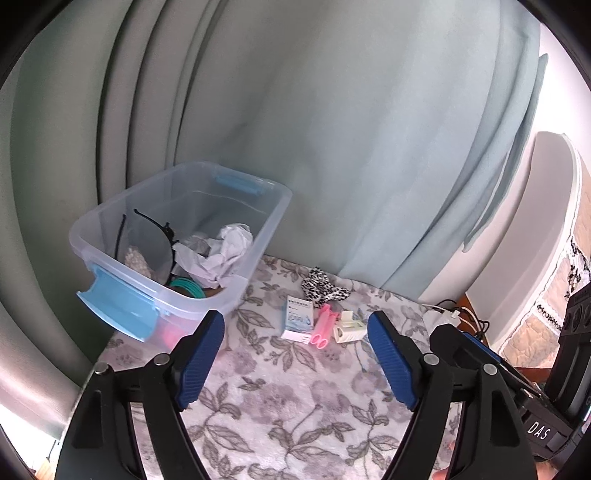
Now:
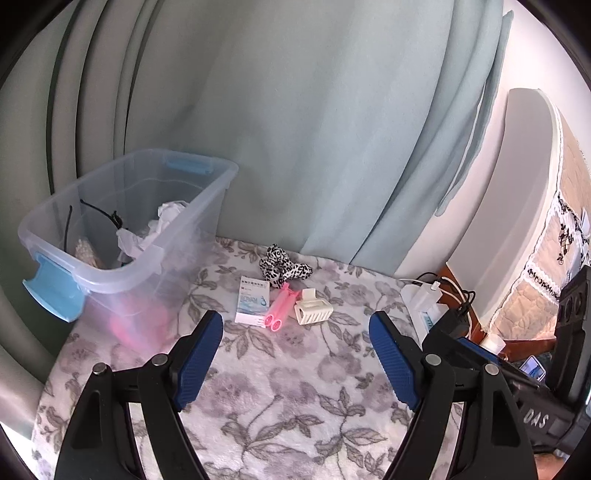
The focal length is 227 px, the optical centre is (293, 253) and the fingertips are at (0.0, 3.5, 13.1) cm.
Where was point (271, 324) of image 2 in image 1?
[317, 343]
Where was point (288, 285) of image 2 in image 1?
[329, 306]
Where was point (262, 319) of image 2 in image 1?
[307, 337]
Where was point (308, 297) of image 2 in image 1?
[346, 319]
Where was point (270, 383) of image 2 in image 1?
[312, 394]
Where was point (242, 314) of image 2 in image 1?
[290, 331]
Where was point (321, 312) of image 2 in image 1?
[357, 332]
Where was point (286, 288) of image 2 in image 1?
[327, 309]
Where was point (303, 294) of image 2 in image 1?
[341, 315]
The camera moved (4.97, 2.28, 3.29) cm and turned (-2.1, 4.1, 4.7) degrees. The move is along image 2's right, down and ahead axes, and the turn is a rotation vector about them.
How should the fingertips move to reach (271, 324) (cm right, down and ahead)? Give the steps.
In image 1: (317, 343)
Lens distortion: too large to triangulate
Depth ≈ 27.5 cm
Right of the camera ≈ -2.7 cm
Down from the camera ≈ 8.9 cm
Offset = (right, down, depth) − fingertips = (-2.7, 8.9, 27.5) − (0.0, 3.5, 13.1) = (-2.7, 5.4, 14.4) cm
Between the fingers? no
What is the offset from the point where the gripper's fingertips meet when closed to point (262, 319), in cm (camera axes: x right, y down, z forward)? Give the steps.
In image 1: (307, 337)
Lens distortion: too large to triangulate
Depth ≈ 30.3 cm
Right of the camera ≈ -4.3 cm
Down from the camera ≈ 9.1 cm
Offset = (right, down, depth) − fingertips = (-4.3, 9.1, 30.3) − (0.0, 3.5, 13.1) = (-4.3, 5.6, 17.2) cm
Between the fingers? no
